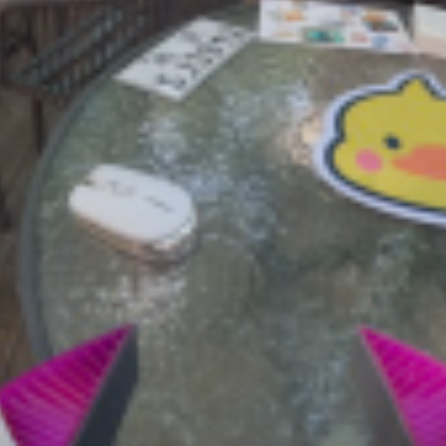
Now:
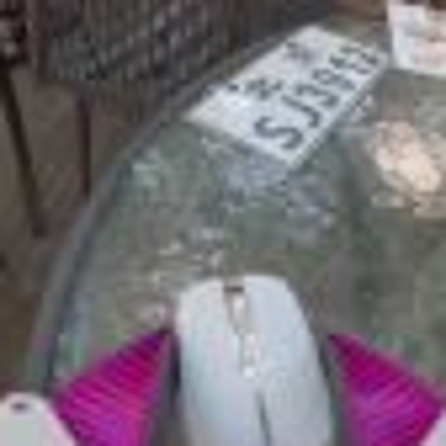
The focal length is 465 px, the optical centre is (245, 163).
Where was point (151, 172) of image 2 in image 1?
[93, 108]
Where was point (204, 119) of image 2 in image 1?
[120, 80]
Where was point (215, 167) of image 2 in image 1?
[131, 102]
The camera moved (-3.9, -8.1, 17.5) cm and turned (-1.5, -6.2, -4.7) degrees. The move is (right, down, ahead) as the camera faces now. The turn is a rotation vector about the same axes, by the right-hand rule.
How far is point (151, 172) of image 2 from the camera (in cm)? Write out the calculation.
Same point in image 1: (93, 108)
Lens distortion: too large to triangulate
Depth ≈ 27.5 cm
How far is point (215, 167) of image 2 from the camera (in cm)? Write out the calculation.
Same point in image 1: (131, 102)
Lens distortion: small
Corrected for the turn = (131, 102) rotated by (1.5, 6.2, 4.7) degrees = (189, 84)
Disparity in y = 84 - 167 = -83 px
Pixels from centre = 84 - 163 = -79 px
Depth = (focal length * move down - pixels from centre * move ahead) / disparity = (465 * (-8.1) - (-79) * 17.5) / (-83) = (-3766.5 - (-1382.5)) / (-83) = -2384 / (-83) = 28.7 cm
